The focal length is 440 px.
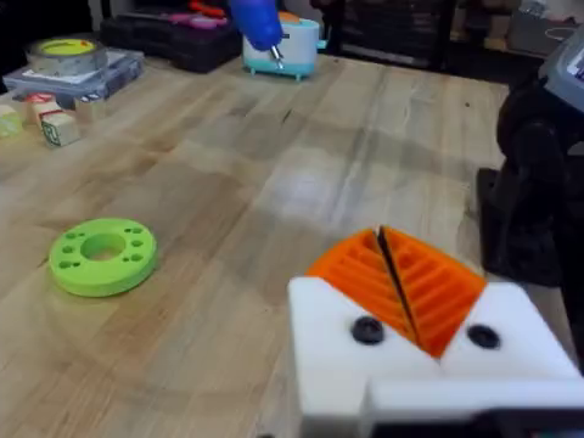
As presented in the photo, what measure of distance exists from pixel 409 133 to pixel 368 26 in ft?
3.665

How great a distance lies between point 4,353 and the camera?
1.018 feet

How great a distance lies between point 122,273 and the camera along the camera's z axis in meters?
0.359

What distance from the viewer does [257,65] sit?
802 mm

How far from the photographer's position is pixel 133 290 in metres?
0.370

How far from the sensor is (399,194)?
528mm

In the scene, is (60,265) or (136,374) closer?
(136,374)

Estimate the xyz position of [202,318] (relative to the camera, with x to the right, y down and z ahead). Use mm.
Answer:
(-72, 80, 354)

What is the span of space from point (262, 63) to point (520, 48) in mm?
1116

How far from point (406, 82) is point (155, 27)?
1.558 feet

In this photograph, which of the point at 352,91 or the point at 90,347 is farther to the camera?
the point at 352,91

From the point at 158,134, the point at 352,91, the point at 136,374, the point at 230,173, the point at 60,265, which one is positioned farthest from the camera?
the point at 352,91

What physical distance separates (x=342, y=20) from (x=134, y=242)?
1.503 metres

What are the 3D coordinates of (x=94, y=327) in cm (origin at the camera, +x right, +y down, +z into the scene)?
(-15.3, 8.4, 33.6)

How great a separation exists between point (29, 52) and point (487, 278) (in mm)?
688

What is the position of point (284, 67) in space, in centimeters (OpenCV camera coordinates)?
(-1.5, -26.8, 78.9)

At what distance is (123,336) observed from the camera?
13.08 inches

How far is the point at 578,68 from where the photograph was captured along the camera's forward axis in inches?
14.95

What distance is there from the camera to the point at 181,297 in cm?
37.0

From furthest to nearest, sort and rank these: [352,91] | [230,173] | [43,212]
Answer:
[352,91] > [230,173] > [43,212]

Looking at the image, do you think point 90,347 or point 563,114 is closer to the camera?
point 90,347

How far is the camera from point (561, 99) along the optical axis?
0.395 metres

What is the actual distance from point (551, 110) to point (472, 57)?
1352 millimetres
